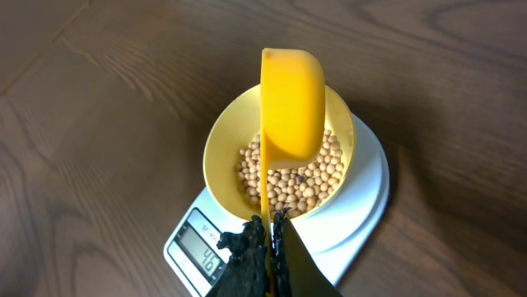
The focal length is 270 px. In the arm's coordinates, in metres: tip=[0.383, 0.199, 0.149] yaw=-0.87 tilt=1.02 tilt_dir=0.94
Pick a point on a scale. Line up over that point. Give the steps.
Scale: at (333, 231)
Spot straight below the gripper: (322, 279)
Offset right in the picture ≈ 0.014 m
Offset up in the picture ≈ 0.031 m
Picture right, in the arm's axes = (cos(yaw), sin(yaw)) = (cos(-0.87), sin(-0.87)) = (0.645, -0.764)
Picture up, in the arm's axes = (-sin(yaw), cos(yaw)) = (0.764, 0.645)
Move = offset right × picture right + offset up × picture up = 0.014 × (0.645, -0.764) + 0.031 × (0.764, 0.645) = (0.033, 0.009) m
Goal = tip + move = (0.383, 0.199) + (0.033, 0.009) = (0.416, 0.208) m
Distance to move = √(0.033² + 0.009²) = 0.034 m
Already lined up (within 0.02 m)? 0.034 ≥ 0.02, so no
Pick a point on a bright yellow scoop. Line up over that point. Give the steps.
Bright yellow scoop: at (293, 94)
Spot straight below the gripper: (322, 279)
Offset right in the picture ≈ 0.017 m, after correcting for the viewing angle (in raw pixels, the point is left of the landing spot)
Offset up in the picture ≈ 0.060 m
Picture right, in the arm's axes = (cos(yaw), sin(yaw)) = (cos(-0.87), sin(-0.87)) = (0.645, -0.764)
Picture up, in the arm's axes = (-sin(yaw), cos(yaw)) = (0.764, 0.645)
Move = offset right × picture right + offset up × picture up = 0.017 × (0.645, -0.764) + 0.060 × (0.764, 0.645) = (0.057, 0.026) m
Goal = tip + move = (0.383, 0.199) + (0.057, 0.026) = (0.440, 0.225) m
Distance to move = √(0.057² + 0.026²) = 0.063 m
Already lined up (within 0.02 m)? 0.063 ≥ 0.02, so no
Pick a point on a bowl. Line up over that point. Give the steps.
Bowl: at (235, 130)
Spot straight below the gripper: (322, 279)
Offset right in the picture ≈ -0.058 m
Offset up in the picture ≈ 0.118 m
Picture right, in the arm's axes = (cos(yaw), sin(yaw)) = (cos(-0.87), sin(-0.87)) = (0.645, -0.764)
Picture up, in the arm's axes = (-sin(yaw), cos(yaw)) = (0.764, 0.645)
Move = offset right × picture right + offset up × picture up = -0.058 × (0.645, -0.764) + 0.118 × (0.764, 0.645) = (0.053, 0.120) m
Goal = tip + move = (0.383, 0.199) + (0.053, 0.120) = (0.436, 0.319) m
Distance to move = √(0.053² + 0.120²) = 0.131 m
Already lined up (within 0.02 m)? 0.131 ≥ 0.02, so no
